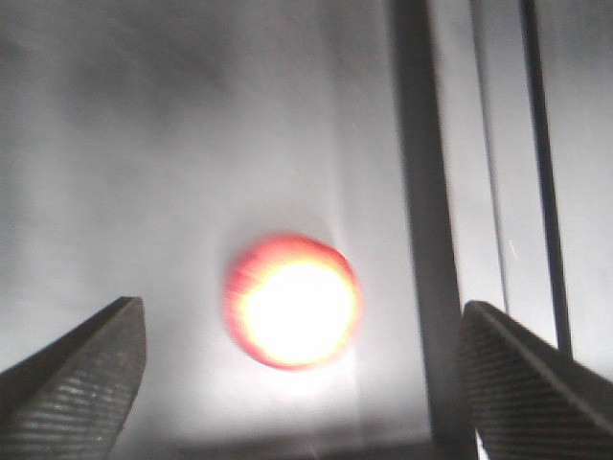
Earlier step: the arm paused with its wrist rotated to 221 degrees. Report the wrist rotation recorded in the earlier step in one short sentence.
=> The wrist was rotated to 221 degrees.
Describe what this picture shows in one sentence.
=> A blurry, round red object with an overexposed white center sits on a grey surface with dark edges, with dark ridged gripper fingers at the lower corners.
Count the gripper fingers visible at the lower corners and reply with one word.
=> Two
As seen in the photo, which lies farther from the camera: the spot at (452,241) or the spot at (347,387)? Tell me briefly.
=> The spot at (347,387), I'd say.
i need the depth for the red apple at (292,302)
Tell me briefly.
=> Looks like 25.2 centimeters.
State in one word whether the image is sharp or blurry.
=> Blurry
